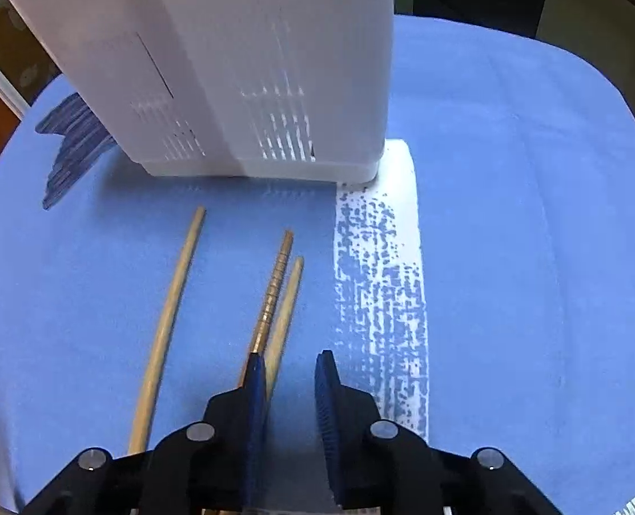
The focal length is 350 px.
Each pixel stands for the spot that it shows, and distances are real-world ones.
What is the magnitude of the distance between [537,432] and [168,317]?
0.172m

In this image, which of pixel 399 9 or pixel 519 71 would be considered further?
pixel 399 9

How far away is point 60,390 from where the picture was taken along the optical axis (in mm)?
137

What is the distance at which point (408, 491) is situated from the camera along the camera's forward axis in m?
0.058

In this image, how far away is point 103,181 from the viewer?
7.59 inches

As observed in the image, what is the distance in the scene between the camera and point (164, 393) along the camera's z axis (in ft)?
0.443

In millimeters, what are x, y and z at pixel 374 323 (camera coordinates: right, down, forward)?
(24, 27, 141)

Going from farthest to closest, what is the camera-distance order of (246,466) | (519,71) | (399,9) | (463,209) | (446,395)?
(399,9)
(519,71)
(463,209)
(446,395)
(246,466)

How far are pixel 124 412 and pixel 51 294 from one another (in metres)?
0.090

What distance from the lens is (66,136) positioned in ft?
0.736

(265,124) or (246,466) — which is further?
(265,124)

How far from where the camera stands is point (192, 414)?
130 mm

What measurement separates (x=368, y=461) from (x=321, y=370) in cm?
4.6

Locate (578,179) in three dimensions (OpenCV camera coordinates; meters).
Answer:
(0.156, -0.049, 0.163)

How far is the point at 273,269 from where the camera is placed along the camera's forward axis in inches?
6.01

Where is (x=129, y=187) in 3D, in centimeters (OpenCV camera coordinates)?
(-11.2, -4.4, 18.7)

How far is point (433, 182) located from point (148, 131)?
14.1 cm

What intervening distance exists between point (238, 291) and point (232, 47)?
0.331 ft

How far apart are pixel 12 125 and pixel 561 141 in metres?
1.268

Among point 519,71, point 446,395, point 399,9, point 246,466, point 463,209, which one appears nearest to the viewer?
point 246,466

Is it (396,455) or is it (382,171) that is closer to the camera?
(396,455)

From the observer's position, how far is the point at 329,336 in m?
0.141

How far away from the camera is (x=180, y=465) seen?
0.203 ft
